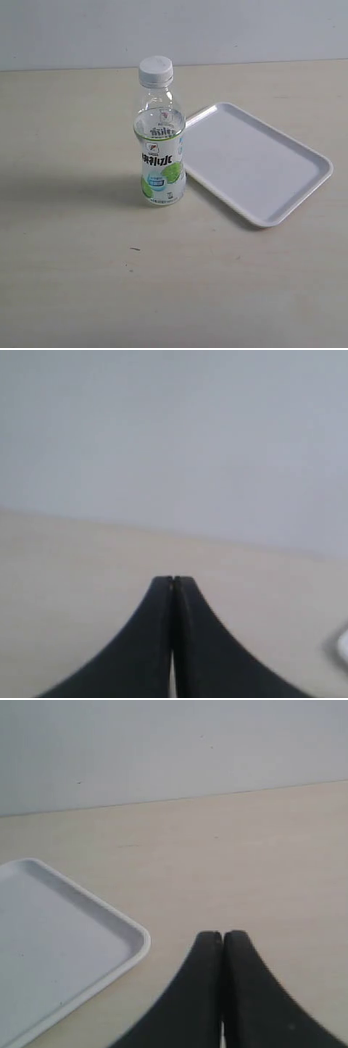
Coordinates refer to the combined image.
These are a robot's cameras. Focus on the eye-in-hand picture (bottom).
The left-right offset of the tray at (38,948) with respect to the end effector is 17cm left.
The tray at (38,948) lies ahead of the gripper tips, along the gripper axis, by 25cm.
